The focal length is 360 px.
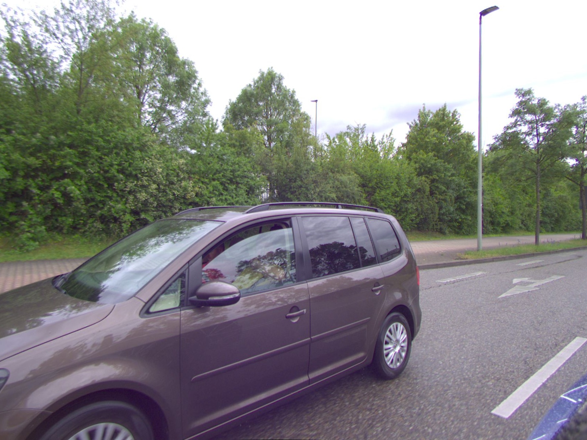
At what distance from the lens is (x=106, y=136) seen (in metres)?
12.5

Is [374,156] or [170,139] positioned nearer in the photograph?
[170,139]

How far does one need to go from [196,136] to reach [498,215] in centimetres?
2974

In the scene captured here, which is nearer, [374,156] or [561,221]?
[374,156]

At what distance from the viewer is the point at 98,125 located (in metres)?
12.5

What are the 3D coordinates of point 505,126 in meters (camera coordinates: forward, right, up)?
(19.15, 10.89, 4.64)

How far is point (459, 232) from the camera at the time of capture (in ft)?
96.8

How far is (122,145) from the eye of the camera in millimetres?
12786

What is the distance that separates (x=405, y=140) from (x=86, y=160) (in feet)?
78.6

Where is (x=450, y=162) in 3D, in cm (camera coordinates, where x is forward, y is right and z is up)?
(2692, 1141, 403)

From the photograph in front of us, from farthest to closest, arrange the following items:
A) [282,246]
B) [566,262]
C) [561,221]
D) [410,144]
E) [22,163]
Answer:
1. [561,221]
2. [410,144]
3. [566,262]
4. [22,163]
5. [282,246]

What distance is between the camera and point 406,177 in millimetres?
24903

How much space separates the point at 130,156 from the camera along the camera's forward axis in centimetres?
1294

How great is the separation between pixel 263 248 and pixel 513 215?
129 feet

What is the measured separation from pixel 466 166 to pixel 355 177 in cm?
1378

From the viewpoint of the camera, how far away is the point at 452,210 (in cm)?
2878

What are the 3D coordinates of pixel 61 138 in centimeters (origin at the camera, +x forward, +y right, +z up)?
(1188, -779, 264)

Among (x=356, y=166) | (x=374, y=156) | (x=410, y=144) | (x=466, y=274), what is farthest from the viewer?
(x=410, y=144)

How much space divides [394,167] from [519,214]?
2139 centimetres

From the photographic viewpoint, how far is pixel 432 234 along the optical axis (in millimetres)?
26394

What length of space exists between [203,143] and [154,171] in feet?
8.86

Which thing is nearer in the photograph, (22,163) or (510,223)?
(22,163)

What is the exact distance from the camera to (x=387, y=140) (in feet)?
82.3
